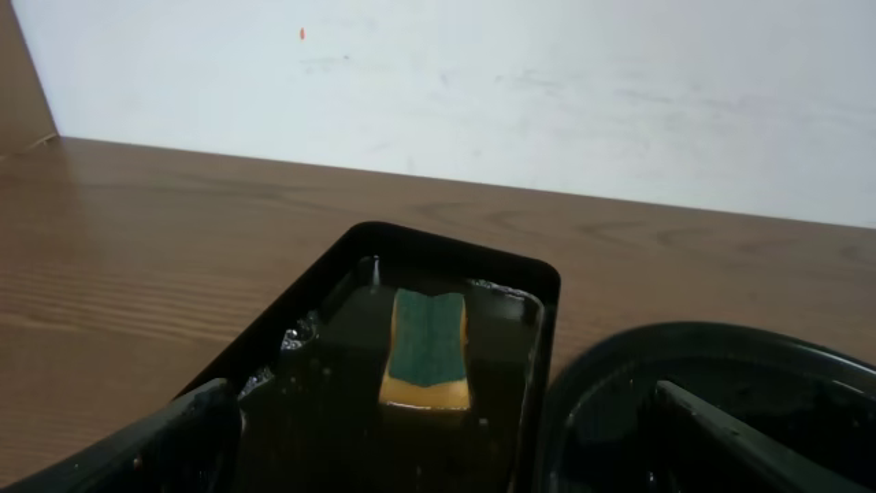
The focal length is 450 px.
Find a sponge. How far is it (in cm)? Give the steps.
Position in the image: (424, 384)
Endpoints: (390, 347), (463, 353)
Apparent span = √((463 - 390)² + (353 - 347)²) = 73 px
Physical span ≈ 4.8 cm
Depth = focal length × physical span / apparent span = 450 × 4.8 / 73 = 29.6 cm
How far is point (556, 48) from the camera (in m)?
0.52
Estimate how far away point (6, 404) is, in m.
0.26
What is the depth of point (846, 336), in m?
0.40
